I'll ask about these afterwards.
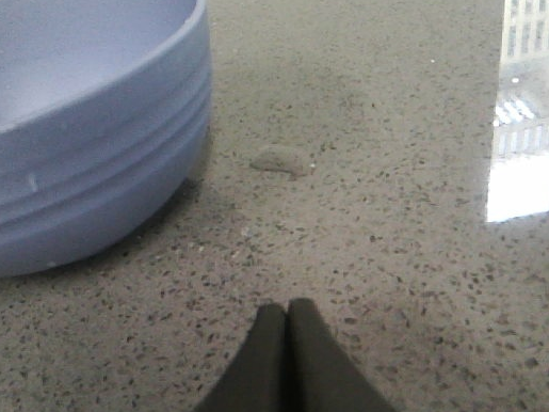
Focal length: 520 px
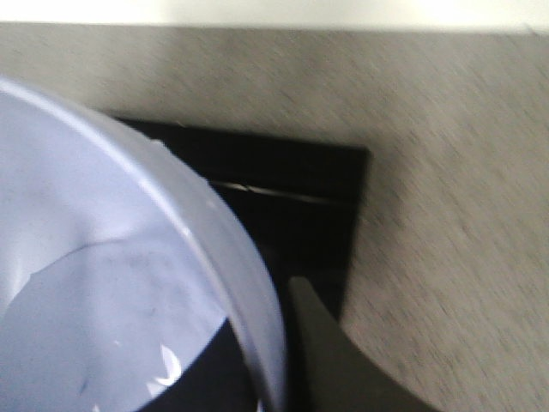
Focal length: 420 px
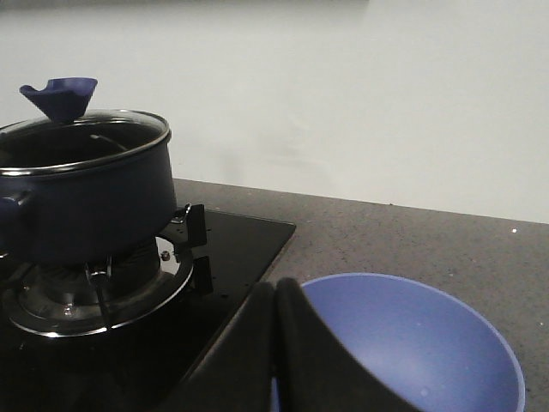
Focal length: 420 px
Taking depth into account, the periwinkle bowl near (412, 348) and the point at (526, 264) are twenty-two centimetres apart.
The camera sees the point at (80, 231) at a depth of thirty-three centimetres.
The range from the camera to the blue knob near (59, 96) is thirty-six centimetres.
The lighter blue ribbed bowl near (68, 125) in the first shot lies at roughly thirteen centimetres from the camera.
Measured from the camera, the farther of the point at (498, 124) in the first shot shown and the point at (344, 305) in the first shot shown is the point at (498, 124) in the first shot shown.
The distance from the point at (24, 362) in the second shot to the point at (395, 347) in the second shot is twenty-three centimetres.
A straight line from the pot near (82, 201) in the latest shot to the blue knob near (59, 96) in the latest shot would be ten centimetres long.
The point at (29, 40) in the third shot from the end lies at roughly twenty-five centimetres from the camera.
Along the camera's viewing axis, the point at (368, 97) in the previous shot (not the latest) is thirty-six centimetres out.
